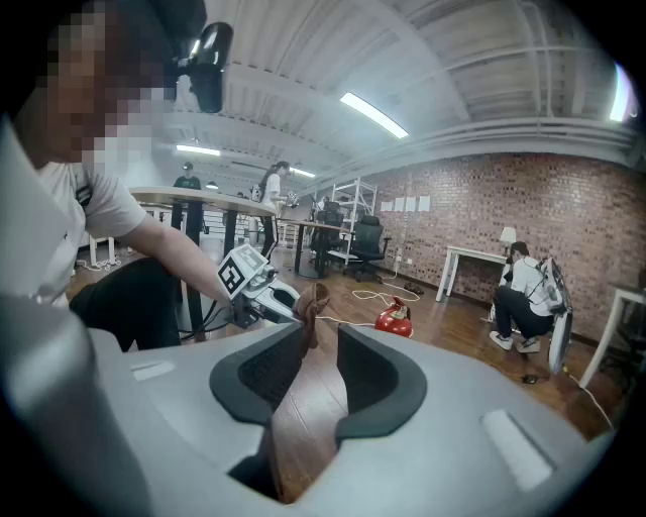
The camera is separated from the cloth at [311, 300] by 9.4 in.
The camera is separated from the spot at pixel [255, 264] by 10.7 in.
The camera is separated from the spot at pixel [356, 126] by 91.7 in.
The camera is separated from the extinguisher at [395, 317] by 18.0 in.
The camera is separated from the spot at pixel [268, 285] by 11.1 in.
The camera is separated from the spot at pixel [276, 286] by 11.7 in.
